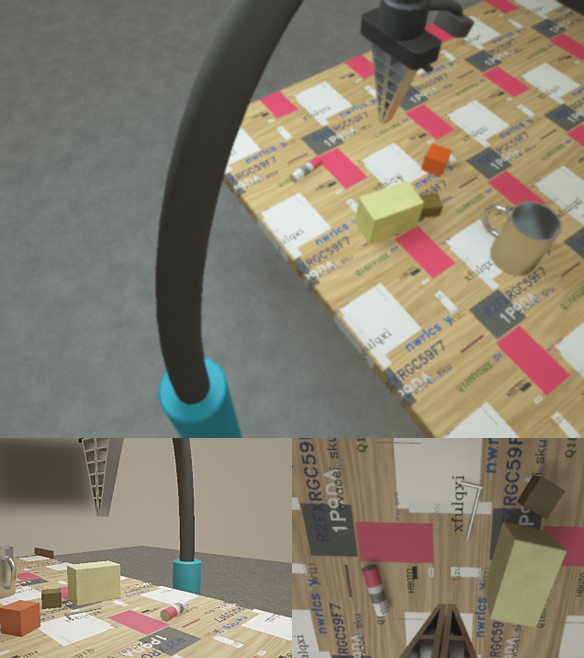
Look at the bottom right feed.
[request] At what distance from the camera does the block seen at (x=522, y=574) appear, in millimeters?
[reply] 233
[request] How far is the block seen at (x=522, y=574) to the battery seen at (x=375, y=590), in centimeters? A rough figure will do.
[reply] 18
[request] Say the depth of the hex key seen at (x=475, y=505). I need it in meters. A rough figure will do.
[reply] 0.28
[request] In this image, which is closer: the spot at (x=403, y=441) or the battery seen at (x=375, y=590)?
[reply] spot at (x=403, y=441)
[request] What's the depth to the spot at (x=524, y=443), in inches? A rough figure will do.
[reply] 10
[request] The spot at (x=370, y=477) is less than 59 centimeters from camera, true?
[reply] Yes
